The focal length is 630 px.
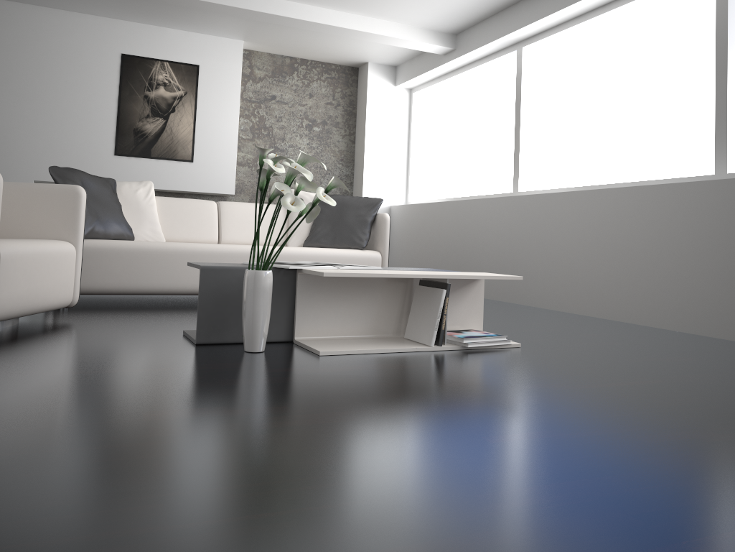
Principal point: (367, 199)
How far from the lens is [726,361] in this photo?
8.84 feet

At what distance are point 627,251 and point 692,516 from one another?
126 inches

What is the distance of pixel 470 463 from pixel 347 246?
3375 mm

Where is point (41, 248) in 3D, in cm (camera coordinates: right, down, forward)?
(-143, 21, 277)

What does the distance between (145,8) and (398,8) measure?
2351 mm

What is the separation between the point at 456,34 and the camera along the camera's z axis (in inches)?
243

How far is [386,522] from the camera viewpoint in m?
0.99

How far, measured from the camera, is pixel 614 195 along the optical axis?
13.8 ft

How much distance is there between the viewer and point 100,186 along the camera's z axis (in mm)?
4098

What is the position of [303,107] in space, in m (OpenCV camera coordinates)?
(-0.73, -1.05, 7.21)

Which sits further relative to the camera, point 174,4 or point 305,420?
point 174,4

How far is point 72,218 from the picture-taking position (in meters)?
3.12

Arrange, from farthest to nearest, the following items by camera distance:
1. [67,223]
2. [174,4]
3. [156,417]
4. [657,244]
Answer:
1. [174,4]
2. [657,244]
3. [67,223]
4. [156,417]

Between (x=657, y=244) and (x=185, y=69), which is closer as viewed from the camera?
(x=657, y=244)

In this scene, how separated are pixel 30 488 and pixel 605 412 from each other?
4.59ft

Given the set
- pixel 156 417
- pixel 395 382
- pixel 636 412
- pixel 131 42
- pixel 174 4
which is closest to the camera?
pixel 156 417

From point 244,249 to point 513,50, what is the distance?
3093 mm

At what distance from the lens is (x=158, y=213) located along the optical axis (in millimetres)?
4493

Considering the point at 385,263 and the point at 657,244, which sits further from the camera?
the point at 385,263

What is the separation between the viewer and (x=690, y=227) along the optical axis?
365 cm

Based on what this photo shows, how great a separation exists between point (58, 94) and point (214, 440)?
5.46m

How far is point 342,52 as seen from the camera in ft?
22.8

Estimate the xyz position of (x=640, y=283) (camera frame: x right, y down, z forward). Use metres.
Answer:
(1.71, 0.52, 3.95)
